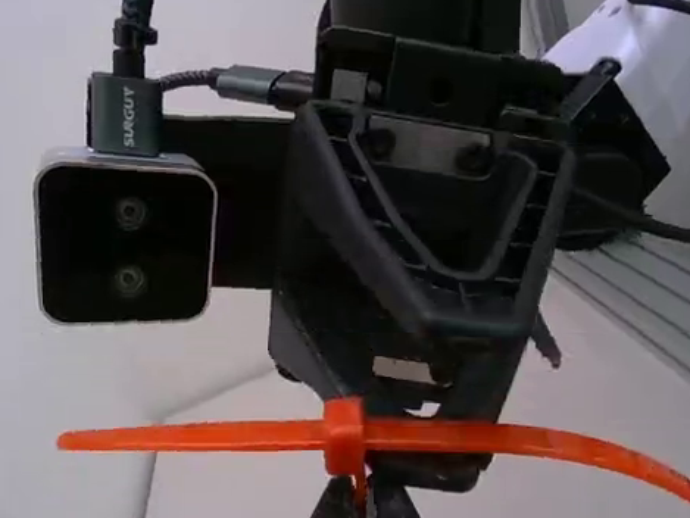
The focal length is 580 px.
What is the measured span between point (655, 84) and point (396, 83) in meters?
0.148

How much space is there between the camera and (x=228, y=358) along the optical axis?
95.2cm

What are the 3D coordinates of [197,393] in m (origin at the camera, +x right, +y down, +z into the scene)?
(-0.249, 0.229, 0.968)

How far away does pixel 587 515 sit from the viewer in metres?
0.514

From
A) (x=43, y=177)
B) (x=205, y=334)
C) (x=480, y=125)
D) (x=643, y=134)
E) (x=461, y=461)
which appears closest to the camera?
(x=461, y=461)

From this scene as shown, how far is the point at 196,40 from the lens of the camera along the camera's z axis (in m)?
0.778

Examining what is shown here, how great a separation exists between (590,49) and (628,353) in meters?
0.525

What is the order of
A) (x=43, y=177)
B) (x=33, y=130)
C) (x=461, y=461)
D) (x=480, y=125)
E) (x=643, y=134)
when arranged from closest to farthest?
(x=461, y=461)
(x=43, y=177)
(x=480, y=125)
(x=643, y=134)
(x=33, y=130)

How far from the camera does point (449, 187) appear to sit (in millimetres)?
133

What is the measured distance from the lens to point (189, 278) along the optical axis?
153 mm

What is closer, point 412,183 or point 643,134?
point 412,183

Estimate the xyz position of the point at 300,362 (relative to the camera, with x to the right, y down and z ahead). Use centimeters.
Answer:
(-1.0, 2.3, 12.9)

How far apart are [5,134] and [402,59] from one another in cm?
78.6

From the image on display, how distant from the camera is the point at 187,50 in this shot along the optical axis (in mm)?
781

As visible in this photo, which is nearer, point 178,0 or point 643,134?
point 643,134

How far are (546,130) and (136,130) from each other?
0.331ft

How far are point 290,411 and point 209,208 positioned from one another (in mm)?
744

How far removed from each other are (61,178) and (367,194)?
0.239 ft

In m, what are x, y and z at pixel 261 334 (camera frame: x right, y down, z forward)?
(-0.137, 0.125, 0.945)

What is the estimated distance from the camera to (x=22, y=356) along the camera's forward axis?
71.3 centimetres

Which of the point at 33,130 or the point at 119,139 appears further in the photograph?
the point at 33,130

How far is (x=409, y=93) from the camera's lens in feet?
0.511

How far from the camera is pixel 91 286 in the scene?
0.468ft
